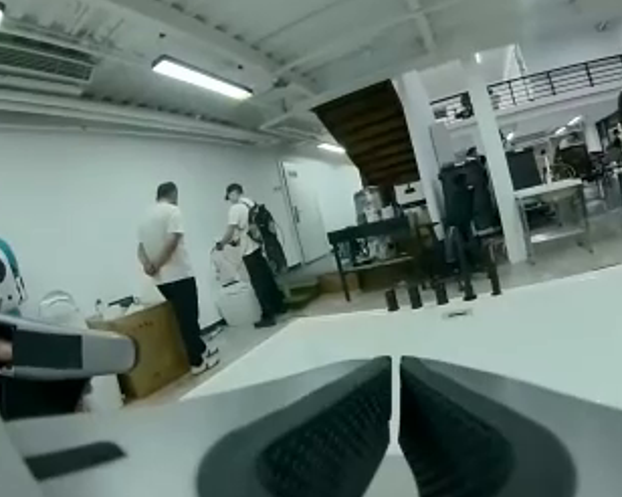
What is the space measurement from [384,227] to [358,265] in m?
0.749

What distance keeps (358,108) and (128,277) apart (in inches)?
152.64

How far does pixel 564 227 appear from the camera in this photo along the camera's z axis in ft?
8.803

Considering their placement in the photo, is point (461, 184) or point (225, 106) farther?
point (225, 106)

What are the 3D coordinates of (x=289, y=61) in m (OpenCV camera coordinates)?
(-0.346, -2.195, 3.317)

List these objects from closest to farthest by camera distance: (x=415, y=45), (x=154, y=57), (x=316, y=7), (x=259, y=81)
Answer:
1. (x=316, y=7)
2. (x=154, y=57)
3. (x=415, y=45)
4. (x=259, y=81)

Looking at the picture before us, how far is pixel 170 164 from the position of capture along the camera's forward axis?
13.188 feet

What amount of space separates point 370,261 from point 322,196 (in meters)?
2.354

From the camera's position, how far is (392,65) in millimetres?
3294

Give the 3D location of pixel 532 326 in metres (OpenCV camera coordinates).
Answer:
(0.616, 0.245, 0.723)

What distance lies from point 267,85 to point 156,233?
2.523 m

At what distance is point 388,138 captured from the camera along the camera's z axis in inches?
190.28

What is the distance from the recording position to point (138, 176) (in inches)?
144.16

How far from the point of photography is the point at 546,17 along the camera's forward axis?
225.3 cm

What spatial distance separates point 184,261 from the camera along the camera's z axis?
2643 millimetres

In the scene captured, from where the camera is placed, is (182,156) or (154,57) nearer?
(154,57)

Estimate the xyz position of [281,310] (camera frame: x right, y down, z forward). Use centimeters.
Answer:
(-38.7, 79.3, 405.3)

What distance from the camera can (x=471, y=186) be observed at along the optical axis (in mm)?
2726

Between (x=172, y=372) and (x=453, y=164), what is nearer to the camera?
(x=172, y=372)

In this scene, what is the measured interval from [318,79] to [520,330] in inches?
160.37

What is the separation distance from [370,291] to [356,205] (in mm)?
1837

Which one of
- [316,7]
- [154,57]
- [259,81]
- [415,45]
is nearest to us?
[316,7]

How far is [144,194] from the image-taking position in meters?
3.705
